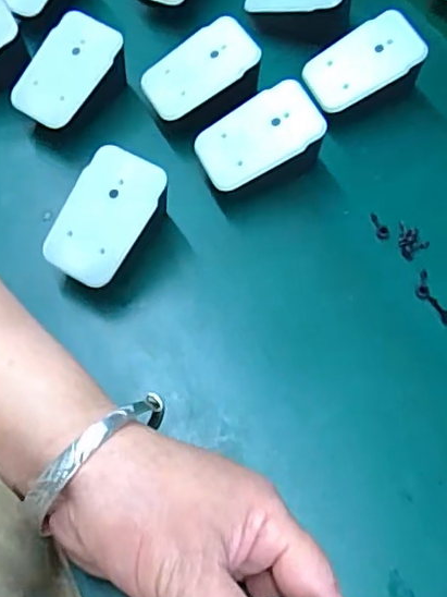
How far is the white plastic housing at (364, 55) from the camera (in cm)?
37.3
